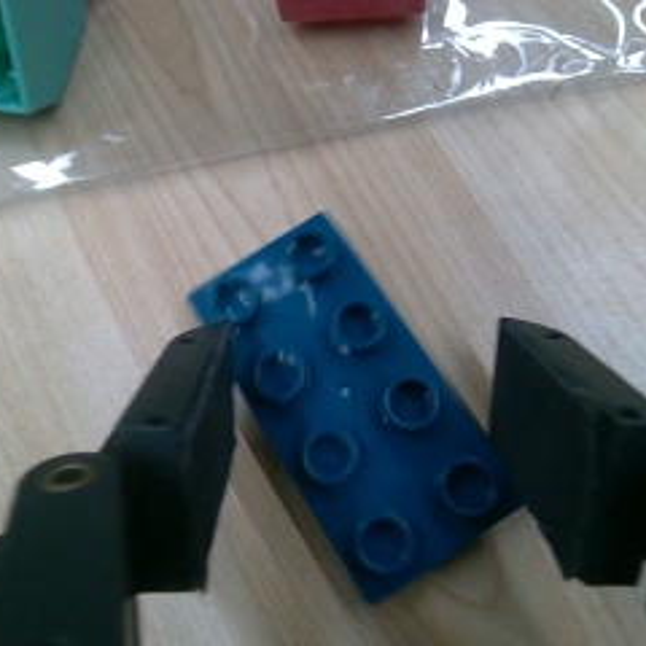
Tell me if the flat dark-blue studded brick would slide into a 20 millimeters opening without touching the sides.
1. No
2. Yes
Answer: 1
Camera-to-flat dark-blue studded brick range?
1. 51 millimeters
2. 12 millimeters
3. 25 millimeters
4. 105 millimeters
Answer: 4
